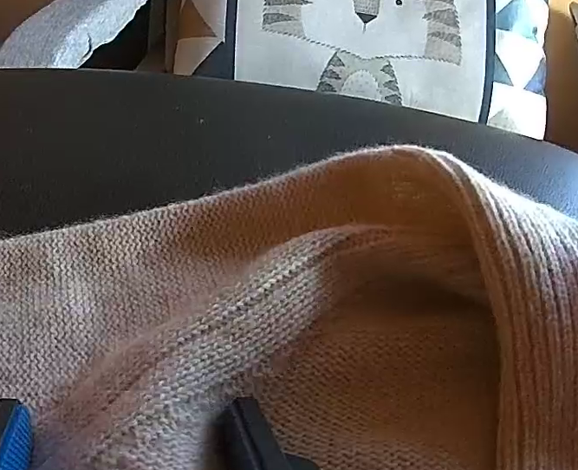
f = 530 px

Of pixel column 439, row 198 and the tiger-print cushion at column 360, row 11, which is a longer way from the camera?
the tiger-print cushion at column 360, row 11
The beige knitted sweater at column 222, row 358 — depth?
around 12.2 centimetres
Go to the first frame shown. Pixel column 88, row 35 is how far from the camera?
around 43.6 centimetres
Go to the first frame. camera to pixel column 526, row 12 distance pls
around 62.3 centimetres
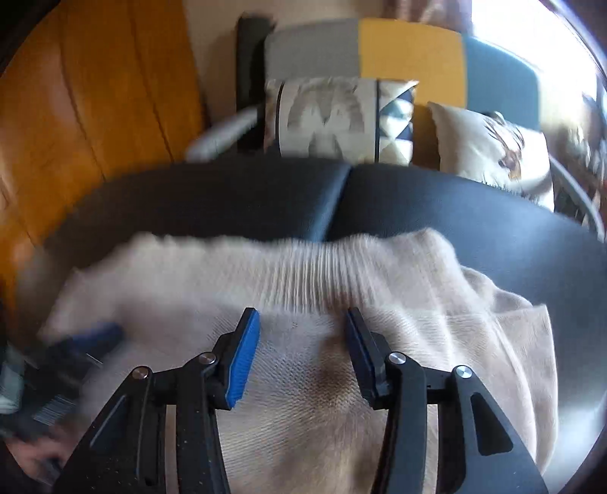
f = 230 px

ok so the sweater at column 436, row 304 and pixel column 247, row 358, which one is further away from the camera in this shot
the sweater at column 436, row 304
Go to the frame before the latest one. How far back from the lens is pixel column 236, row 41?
around 62.5 centimetres
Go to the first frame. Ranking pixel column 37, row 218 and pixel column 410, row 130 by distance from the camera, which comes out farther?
pixel column 410, row 130
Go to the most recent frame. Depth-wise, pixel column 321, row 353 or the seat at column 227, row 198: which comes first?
pixel column 321, row 353
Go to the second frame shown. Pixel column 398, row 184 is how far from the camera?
around 29.0 centimetres
